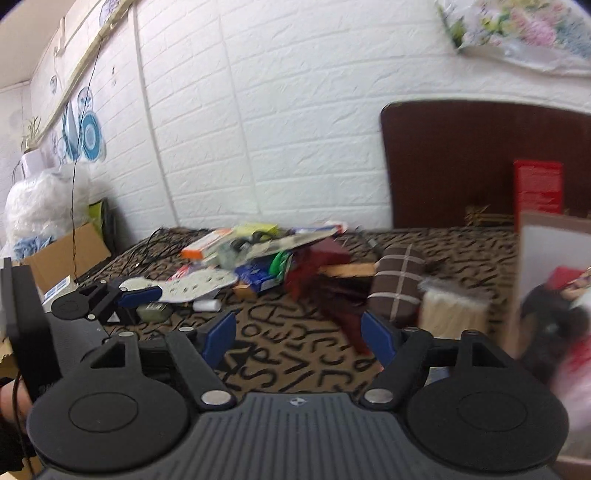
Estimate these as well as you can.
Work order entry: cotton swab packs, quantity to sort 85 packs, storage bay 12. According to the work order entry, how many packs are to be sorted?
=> 85 packs
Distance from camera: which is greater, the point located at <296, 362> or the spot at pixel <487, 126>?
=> The spot at pixel <487, 126>.
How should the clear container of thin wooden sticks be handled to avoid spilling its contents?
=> Keep it upright and grip gently
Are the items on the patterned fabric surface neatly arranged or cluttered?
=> Cluttered
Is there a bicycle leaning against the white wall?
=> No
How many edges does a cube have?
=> Twelve
